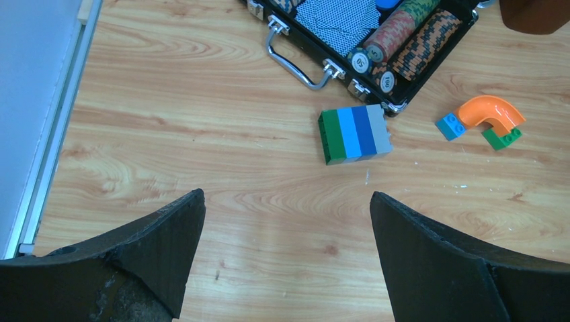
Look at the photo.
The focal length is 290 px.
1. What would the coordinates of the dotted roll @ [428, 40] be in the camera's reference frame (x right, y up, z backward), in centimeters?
18.5, 16.5, -38.5
